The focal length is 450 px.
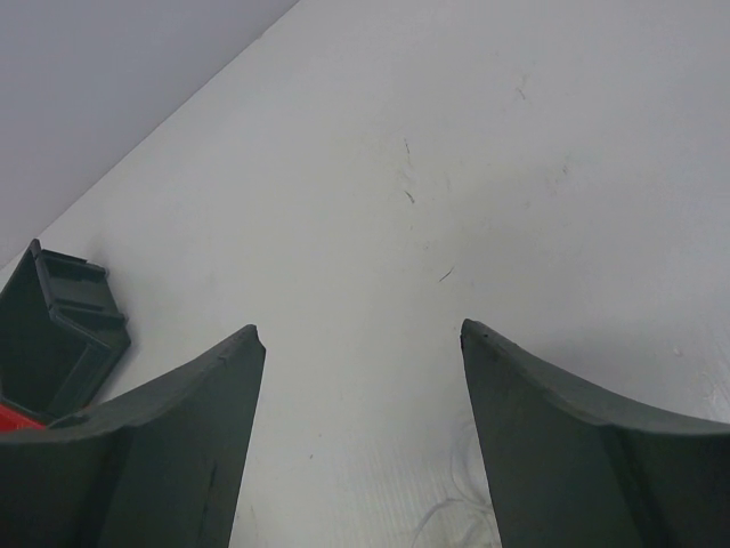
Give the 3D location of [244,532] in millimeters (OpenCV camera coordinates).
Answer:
(-93, 192, 335)

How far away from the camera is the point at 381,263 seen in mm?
326

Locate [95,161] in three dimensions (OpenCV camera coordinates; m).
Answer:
(-0.392, -0.171, 0.637)

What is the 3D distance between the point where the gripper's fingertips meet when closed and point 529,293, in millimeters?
147

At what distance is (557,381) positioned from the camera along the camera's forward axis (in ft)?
0.30

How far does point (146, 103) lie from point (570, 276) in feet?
1.83

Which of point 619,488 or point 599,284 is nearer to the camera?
point 619,488

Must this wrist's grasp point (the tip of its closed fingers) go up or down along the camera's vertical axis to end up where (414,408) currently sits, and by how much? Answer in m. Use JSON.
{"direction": "down", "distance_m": 0.064}

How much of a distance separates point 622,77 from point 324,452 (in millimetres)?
306

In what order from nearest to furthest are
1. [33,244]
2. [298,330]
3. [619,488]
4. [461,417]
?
[619,488] < [461,417] < [298,330] < [33,244]

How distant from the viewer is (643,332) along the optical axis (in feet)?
0.73

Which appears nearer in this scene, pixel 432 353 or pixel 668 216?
pixel 668 216

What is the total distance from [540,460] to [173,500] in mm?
69

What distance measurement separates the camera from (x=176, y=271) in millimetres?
476

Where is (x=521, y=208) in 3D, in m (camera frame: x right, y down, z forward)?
(0.097, -0.045, 0.276)

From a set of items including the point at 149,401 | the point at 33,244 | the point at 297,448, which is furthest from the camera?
the point at 33,244

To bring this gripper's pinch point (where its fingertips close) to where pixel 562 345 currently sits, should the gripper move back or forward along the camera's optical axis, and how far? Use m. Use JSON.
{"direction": "forward", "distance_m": 0.094}

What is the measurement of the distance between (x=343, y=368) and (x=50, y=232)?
643mm

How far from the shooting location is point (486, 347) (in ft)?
0.40

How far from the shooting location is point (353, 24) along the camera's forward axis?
1.360 feet

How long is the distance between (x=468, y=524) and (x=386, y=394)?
90 mm

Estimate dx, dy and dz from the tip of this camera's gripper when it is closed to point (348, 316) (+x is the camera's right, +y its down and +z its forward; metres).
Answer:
(-0.012, 0.010, 0.181)

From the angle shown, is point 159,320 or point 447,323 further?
point 159,320

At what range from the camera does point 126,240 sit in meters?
0.56

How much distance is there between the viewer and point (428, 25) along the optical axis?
14.15 inches

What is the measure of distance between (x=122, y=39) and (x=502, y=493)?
580 mm

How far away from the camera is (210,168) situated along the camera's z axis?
489mm
